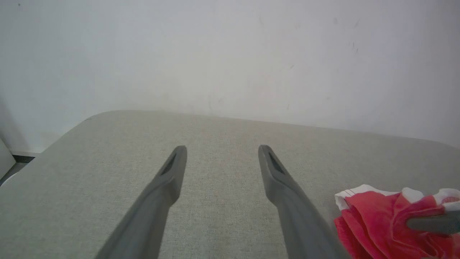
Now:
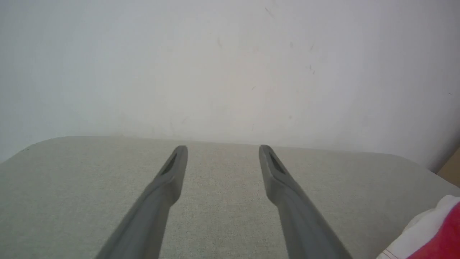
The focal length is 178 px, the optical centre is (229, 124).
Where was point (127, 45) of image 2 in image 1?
[175, 24]
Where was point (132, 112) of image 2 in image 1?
[177, 88]
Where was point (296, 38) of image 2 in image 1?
[342, 13]
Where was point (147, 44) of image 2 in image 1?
[194, 22]
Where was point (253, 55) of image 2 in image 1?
[295, 32]
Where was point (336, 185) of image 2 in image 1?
[379, 160]
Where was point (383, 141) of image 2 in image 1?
[427, 128]
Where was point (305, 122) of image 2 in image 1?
[343, 104]
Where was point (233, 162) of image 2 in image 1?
[275, 134]
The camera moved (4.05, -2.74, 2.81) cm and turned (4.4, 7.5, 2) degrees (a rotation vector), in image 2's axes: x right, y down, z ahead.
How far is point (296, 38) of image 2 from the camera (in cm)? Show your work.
Same point in image 1: (342, 13)
Lens distortion: small
Corrected for the turn = (342, 13) rotated by (-4.4, -7.5, -2) degrees = (305, 35)
Parallax in x = 305 - 296 = 9 px, too small to triangulate
Estimated depth ≈ 48.0 cm
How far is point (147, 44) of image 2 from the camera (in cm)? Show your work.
Same point in image 1: (194, 22)
Lens distortion: small
Corrected for the turn = (194, 22) rotated by (-4.4, -7.5, -2) degrees = (168, 38)
Parallax in x = 168 - 147 = 21 px
Pixels from centre = 168 - 229 = -61 px
Depth = (focal length · move right - pixels from centre · move ahead) / parallax = (178 · 4.05 - (-61) · 2.81) / 21 = (720.9 - (-171.41)) / 21 = 892.31 / 21 = 42.5 cm
